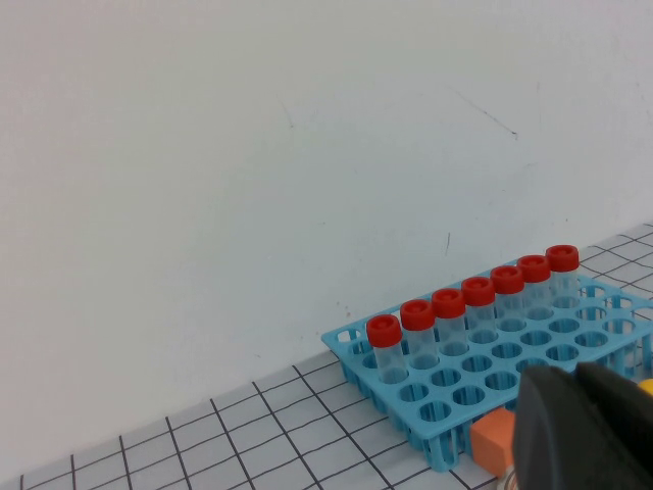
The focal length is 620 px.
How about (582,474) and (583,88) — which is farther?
(583,88)

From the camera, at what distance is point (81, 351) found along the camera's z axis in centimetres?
60.6

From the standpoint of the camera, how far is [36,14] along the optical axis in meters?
0.517

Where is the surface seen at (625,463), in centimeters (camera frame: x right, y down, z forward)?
(3.7, 2.7, 7.8)

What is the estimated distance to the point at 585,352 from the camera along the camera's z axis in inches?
21.10

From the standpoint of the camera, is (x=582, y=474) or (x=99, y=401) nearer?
(x=582, y=474)

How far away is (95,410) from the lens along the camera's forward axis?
62.7cm

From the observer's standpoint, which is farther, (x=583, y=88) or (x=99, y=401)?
(x=583, y=88)

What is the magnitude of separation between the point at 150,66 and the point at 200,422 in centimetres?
35.1

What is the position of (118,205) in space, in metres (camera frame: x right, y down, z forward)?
(-0.197, -0.043, 0.585)

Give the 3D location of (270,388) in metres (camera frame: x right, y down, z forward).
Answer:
(-0.063, 0.149, 0.674)

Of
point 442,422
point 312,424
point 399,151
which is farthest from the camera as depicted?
point 399,151

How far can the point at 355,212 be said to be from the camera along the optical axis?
695 mm

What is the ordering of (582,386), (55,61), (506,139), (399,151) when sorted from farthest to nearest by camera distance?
(506,139)
(399,151)
(55,61)
(582,386)

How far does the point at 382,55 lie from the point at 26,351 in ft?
1.506

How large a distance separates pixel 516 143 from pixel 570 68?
0.114 metres

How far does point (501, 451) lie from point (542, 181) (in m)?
0.433

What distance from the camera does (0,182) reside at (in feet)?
1.768

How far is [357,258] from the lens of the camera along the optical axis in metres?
0.712

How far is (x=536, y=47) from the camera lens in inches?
29.18

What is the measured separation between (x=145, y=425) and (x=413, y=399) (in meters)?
0.293

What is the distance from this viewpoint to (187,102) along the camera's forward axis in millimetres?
587

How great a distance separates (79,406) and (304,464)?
0.785 ft
